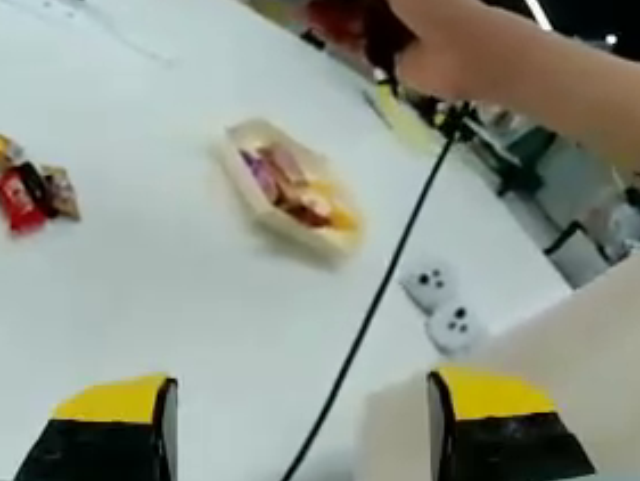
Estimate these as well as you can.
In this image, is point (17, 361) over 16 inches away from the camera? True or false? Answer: false
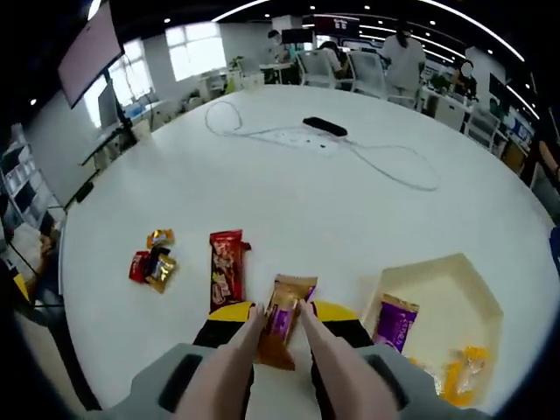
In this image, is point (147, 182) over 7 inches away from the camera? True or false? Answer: true
